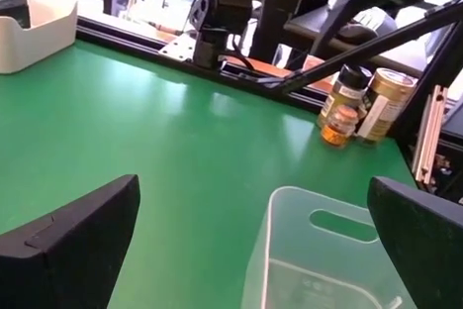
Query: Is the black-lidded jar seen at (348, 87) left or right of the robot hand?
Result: right
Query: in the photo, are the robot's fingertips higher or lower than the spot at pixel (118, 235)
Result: higher
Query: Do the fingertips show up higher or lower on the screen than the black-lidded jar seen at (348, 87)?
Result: lower
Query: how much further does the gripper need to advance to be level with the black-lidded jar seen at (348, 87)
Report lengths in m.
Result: 0.366m
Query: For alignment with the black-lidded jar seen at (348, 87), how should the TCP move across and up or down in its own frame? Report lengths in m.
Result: right: 0.181m; down: 0.040m
